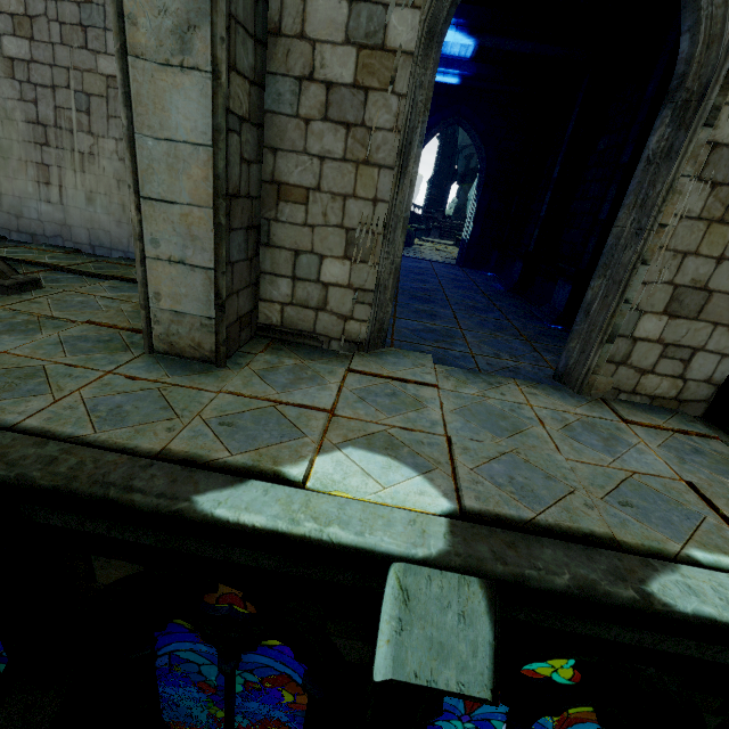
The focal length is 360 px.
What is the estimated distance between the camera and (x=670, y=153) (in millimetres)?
3717

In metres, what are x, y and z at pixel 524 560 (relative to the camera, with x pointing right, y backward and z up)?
(0.98, -2.23, -1.20)

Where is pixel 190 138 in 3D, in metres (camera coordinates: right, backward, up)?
(-1.46, -3.07, 1.90)

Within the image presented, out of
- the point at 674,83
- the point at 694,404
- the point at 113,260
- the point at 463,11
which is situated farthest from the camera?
the point at 463,11

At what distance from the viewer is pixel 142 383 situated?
11.1 feet

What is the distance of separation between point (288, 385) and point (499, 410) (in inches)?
89.3

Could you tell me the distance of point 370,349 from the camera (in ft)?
15.8

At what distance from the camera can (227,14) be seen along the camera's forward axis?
9.39 ft

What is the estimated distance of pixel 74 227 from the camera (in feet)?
23.7

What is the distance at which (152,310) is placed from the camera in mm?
3723

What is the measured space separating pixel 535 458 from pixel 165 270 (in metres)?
3.85

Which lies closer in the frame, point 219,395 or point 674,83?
point 219,395

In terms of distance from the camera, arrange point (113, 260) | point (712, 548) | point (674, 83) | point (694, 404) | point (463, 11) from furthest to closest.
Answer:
point (463, 11) > point (113, 260) > point (694, 404) > point (674, 83) > point (712, 548)

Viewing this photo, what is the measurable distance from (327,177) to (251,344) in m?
2.15

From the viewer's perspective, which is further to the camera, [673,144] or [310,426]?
[673,144]

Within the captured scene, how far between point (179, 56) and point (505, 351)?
5.18 m

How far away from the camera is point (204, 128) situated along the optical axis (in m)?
3.03

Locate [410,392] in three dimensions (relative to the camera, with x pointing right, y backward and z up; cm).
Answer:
(51, -403, -31)

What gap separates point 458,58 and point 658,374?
11855mm

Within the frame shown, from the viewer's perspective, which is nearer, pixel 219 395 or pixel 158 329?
pixel 219 395

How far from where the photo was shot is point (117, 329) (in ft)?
14.3

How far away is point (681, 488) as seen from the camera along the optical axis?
3168mm

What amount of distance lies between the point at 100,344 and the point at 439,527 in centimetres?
390
